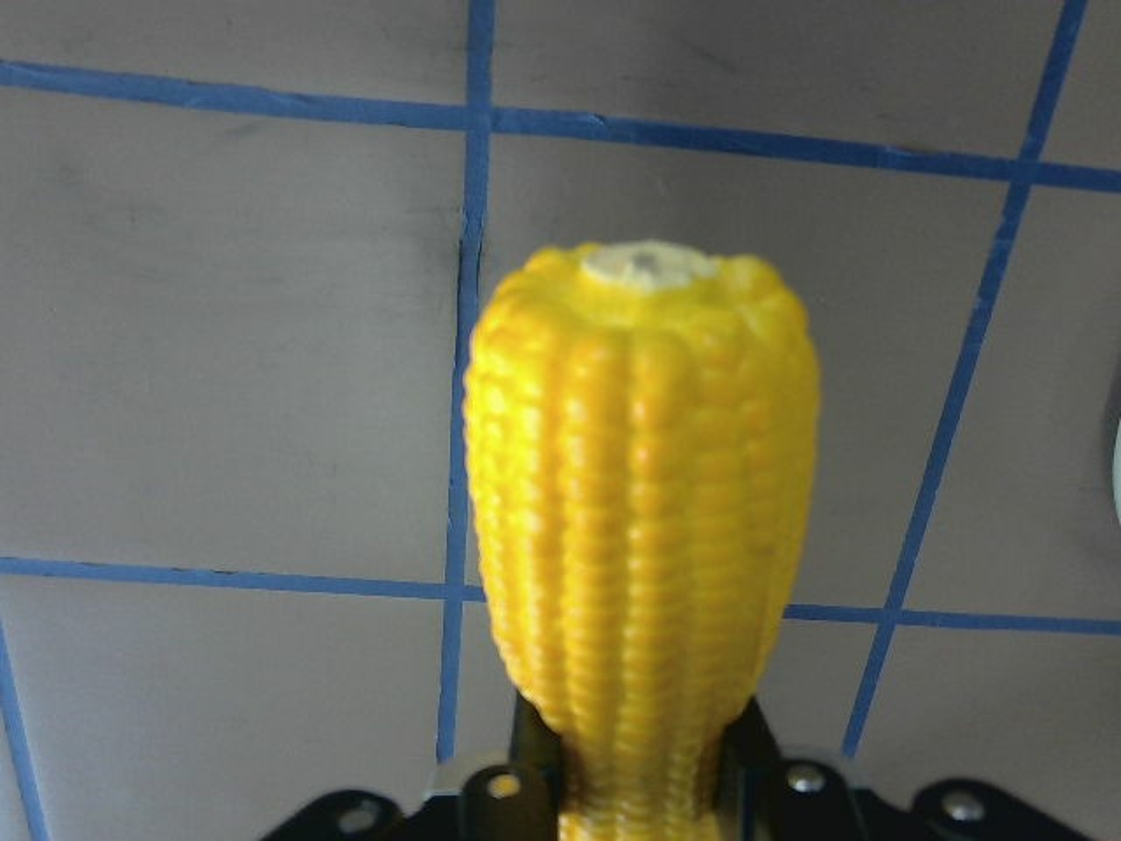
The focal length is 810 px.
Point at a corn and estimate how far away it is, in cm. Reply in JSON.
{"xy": [640, 410], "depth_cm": 9.9}
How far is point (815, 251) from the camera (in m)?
0.368
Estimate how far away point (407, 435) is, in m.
0.395
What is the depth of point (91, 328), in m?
0.369
